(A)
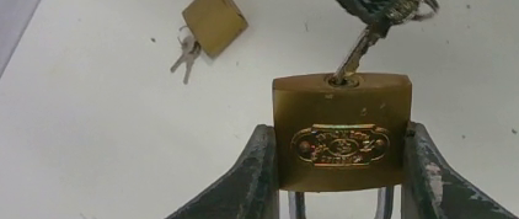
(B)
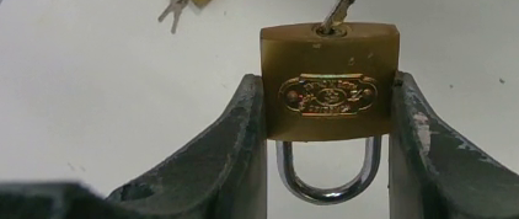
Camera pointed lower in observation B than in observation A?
yes
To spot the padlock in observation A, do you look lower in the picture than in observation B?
yes
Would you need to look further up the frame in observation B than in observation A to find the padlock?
yes
